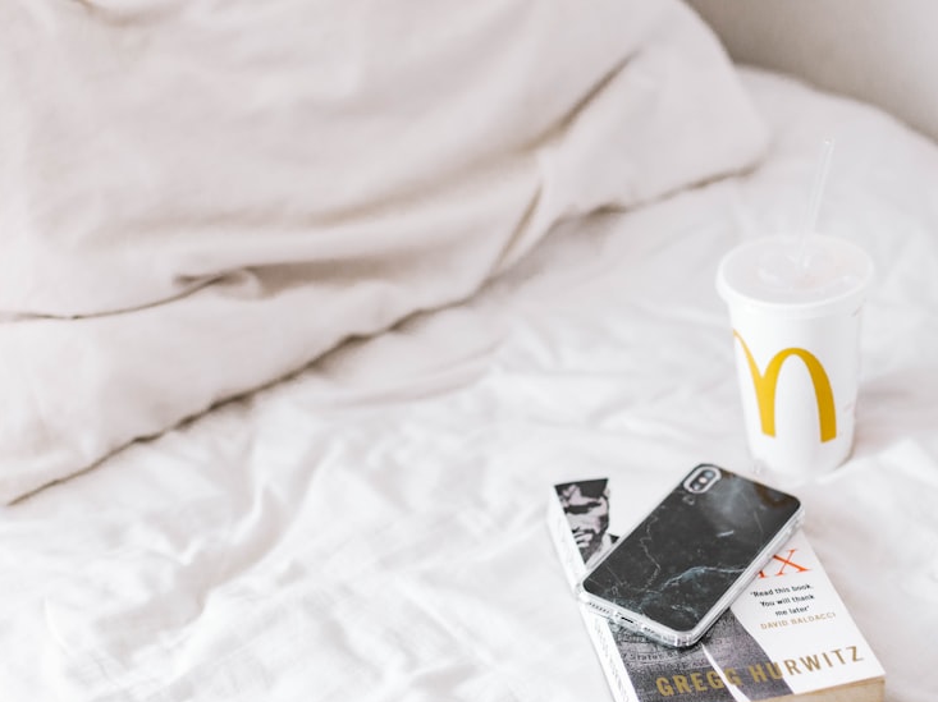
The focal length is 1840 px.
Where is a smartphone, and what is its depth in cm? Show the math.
Position in the image: (691, 555)
Endpoints: (605, 615), (779, 491)
Size in the image = √((779 - 605)² + (615 - 491)²) = 214 px
True size ≈ 11.6 cm
Depth = focal length × true size / size in the image = 1840 × 11.6 / 214 = 99.7 cm
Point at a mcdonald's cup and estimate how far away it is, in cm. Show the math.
Position in the image: (796, 348)
Endpoints: (794, 238), (802, 478)
Size in the image = √((802 - 794)² + (478 - 238)²) = 240 px
True size ≈ 13.9 cm
Depth = focal length × true size / size in the image = 1840 × 13.9 / 240 = 106.6 cm
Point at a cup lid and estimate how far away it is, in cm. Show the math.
Position in the image: (795, 274)
Endpoints: (717, 274), (873, 273)
Size in the image = √((873 - 717)² + (274 - 273)²) = 156 px
True size ≈ 9.0 cm
Depth = focal length × true size / size in the image = 1840 × 9.0 / 156 = 106.2 cm
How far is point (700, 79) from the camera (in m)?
1.33
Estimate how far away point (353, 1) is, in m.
1.21
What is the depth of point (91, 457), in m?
1.13
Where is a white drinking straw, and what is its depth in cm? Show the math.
Position in the image: (813, 206)
Endpoints: (797, 270), (828, 140)
Size in the image = √((828 - 797)² + (270 - 140)²) = 134 px
True size ≈ 7.6 cm
Depth = focal length × true size / size in the image = 1840 × 7.6 / 134 = 104.4 cm
